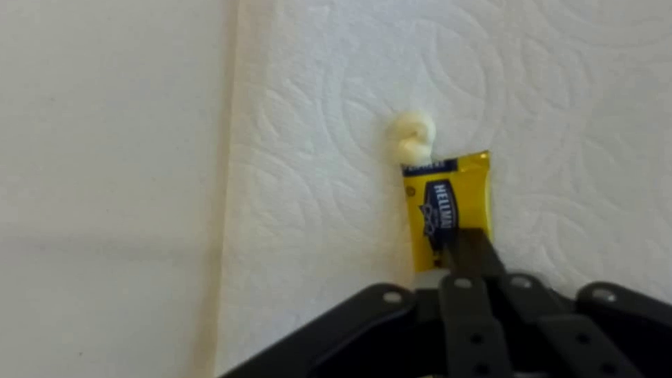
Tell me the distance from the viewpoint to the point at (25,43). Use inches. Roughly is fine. 7 in, roughly.
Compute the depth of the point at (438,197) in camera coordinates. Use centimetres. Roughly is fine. Maybe 16 cm.
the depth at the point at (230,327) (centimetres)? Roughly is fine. It's roughly 19 cm from the lens.
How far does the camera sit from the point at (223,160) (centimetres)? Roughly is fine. I'd say 18 cm.
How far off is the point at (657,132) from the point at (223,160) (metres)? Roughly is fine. About 0.14 m, straight-line.
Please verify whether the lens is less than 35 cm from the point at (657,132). yes
